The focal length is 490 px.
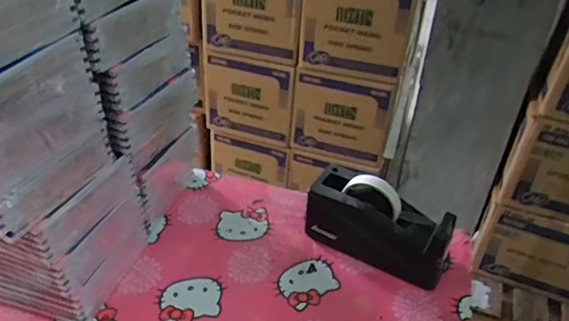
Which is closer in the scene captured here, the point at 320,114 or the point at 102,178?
the point at 102,178

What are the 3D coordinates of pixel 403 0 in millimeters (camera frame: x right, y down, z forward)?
(326, -439, 1335)

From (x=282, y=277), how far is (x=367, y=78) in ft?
2.861

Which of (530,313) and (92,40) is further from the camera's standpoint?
(530,313)

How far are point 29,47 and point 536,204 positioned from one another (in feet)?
4.458

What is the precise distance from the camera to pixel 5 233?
48.3 centimetres

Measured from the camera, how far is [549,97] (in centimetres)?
117.9

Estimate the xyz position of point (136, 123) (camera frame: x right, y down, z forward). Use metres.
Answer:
(-0.183, -0.045, 0.600)

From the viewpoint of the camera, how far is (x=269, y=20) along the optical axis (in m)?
1.412

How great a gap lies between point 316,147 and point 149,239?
945 mm

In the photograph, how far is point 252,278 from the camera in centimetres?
67.4

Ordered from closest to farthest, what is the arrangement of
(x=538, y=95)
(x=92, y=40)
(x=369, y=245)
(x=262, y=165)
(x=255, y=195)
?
(x=92, y=40) → (x=369, y=245) → (x=255, y=195) → (x=538, y=95) → (x=262, y=165)

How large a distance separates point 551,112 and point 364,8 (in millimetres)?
544

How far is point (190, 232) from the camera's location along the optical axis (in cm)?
73.8

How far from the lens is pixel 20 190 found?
0.482 meters

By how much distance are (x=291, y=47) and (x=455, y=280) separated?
3.117 feet

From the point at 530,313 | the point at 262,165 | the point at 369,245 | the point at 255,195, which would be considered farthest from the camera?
the point at 262,165

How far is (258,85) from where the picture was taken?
1544 millimetres

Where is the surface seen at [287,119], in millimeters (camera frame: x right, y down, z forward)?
(10, -133, 1592)

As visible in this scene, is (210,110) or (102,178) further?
(210,110)

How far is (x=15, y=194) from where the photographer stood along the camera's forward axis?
1.570ft

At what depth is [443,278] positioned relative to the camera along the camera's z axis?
0.681 meters

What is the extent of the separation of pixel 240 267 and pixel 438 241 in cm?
27.2
